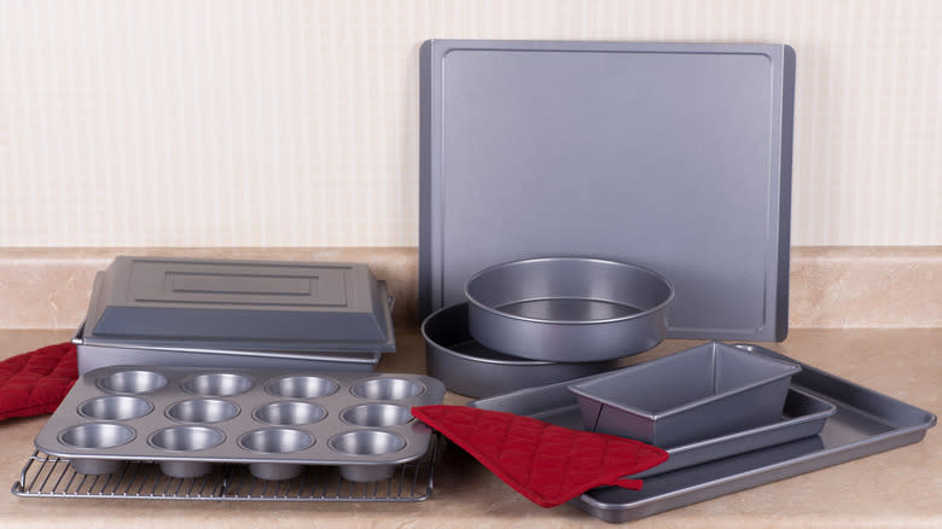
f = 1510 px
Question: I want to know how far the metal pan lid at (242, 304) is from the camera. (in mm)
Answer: 1668 mm

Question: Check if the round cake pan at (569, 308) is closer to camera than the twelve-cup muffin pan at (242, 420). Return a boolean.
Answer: false

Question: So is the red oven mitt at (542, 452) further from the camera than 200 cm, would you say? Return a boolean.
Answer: false

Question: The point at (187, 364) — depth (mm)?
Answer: 1630 mm

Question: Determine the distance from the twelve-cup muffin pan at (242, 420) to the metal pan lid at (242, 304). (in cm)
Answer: 21.0 cm

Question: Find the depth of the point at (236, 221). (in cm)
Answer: 187.7 cm

